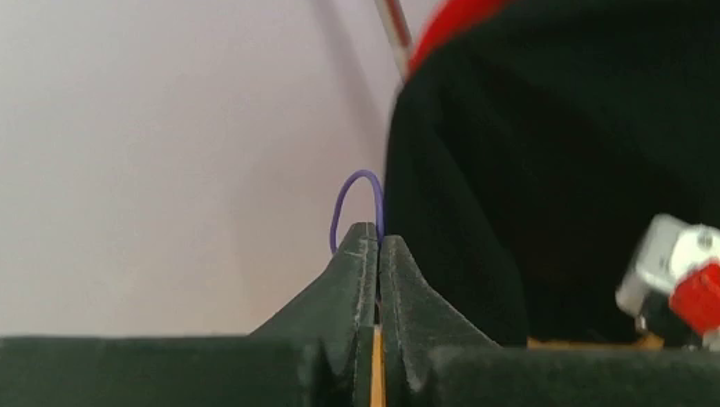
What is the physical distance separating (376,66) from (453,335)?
0.60m

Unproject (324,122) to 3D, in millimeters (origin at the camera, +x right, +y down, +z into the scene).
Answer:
(-37, -86, 624)

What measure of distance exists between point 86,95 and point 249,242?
0.22 metres

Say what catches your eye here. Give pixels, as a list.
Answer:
- cable [379,197]

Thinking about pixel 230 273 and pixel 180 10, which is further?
pixel 230 273

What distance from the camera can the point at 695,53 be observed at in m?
0.33

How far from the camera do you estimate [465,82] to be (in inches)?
12.48

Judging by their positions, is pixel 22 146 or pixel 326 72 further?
pixel 326 72

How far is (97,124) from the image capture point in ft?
1.46

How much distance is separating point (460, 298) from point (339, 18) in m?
0.33

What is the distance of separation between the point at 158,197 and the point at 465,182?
0.897 ft

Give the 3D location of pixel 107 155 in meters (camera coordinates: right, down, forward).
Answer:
(-0.192, -0.037, 0.458)

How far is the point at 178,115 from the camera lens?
494mm

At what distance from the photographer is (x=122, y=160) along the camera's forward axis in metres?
0.47

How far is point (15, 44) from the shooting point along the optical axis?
38.9 cm

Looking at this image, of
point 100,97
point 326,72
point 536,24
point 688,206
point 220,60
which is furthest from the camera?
point 326,72

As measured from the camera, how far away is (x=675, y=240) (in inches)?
9.42

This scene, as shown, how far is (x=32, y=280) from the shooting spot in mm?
443
